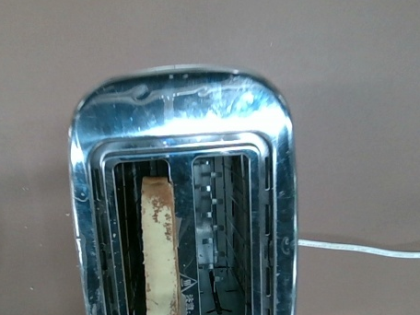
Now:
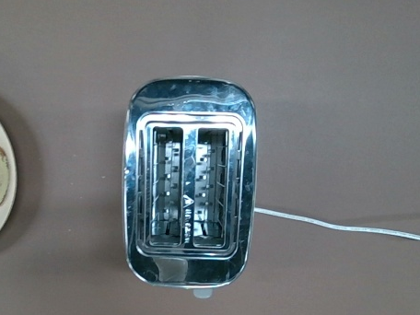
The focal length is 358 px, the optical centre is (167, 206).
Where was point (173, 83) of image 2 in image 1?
[142, 84]
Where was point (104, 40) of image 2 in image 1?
[44, 18]
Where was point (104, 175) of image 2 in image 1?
[69, 212]
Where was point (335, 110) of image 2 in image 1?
[392, 90]
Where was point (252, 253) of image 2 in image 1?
hidden
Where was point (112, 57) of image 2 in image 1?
[59, 43]
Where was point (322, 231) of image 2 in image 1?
[379, 262]
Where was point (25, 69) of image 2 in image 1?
out of view
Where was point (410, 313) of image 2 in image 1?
out of view
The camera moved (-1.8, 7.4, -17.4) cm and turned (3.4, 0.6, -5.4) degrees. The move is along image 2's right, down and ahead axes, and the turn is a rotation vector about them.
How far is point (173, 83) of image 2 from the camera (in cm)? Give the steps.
Match in image 1: (142, 84)
Lens distortion: small
Without the rotation = (142, 84) rotated by (-3.4, -0.6, 5.4) degrees = (149, 105)
Shift in x = 149 − 173 = -24 px
Pixels from centre = 149 − 167 = -18 px
Depth = (focal length × move right − pixels from centre × move ahead) ÷ shift = (358 × (-1.8) − (-18) × (-17.4)) ÷ (-24) = (-644.4 − 313.2) ÷ (-24) = -957.6 ÷ (-24) = 39.9 cm
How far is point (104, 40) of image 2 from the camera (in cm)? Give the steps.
Match in image 1: (44, 18)
Lens distortion: small
Without the rotation = (44, 18) rotated by (-3.4, -0.6, 5.4) degrees = (60, 33)
Shift in x = 60 − 104 = -44 px
Pixels from centre = 60 − 167 = -107 px
Depth = (focal length × move right − pixels from centre × move ahead) ÷ shift = (358 × (-1.8) − (-107) × (-17.4)) ÷ (-44) = (-644.4 − 1861.8) ÷ (-44) = -2506.2 ÷ (-44) = 57.0 cm
